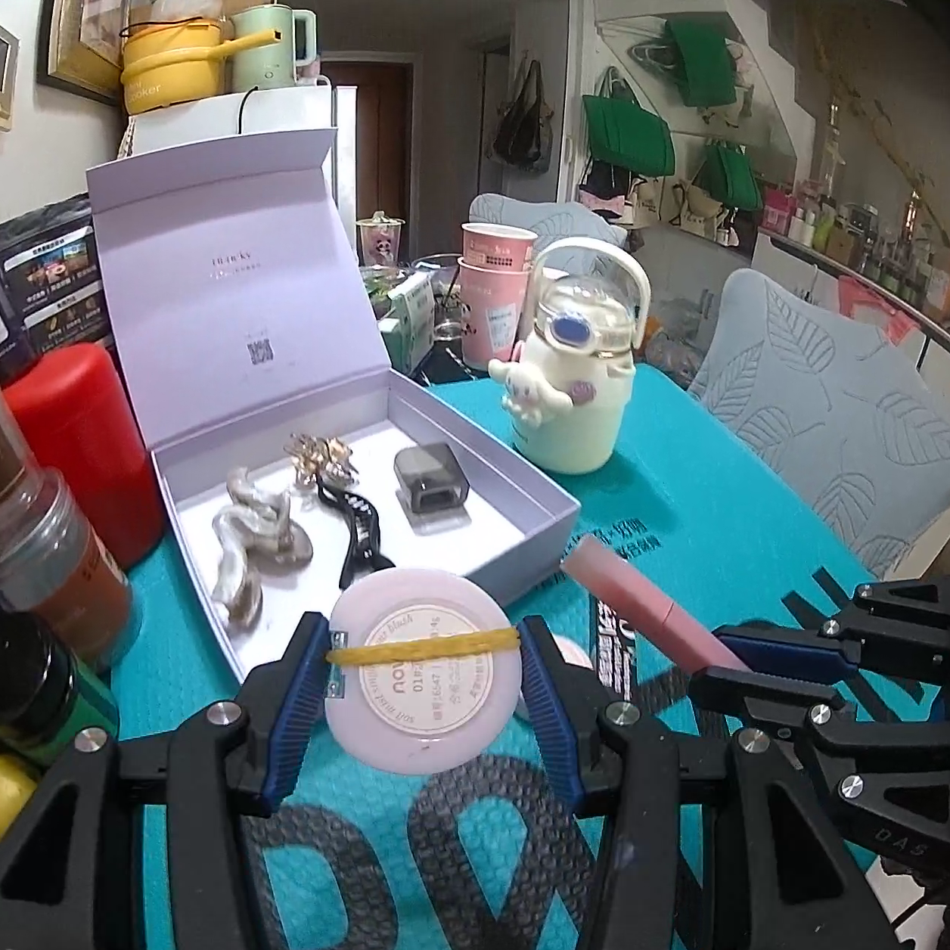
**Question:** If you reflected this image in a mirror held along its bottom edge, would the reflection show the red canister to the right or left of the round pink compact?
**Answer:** left

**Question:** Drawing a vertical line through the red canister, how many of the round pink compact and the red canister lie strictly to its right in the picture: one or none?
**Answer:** one

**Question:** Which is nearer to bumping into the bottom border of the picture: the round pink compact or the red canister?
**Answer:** the round pink compact

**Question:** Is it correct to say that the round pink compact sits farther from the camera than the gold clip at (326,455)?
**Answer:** no

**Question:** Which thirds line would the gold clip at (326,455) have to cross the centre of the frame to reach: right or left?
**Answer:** right

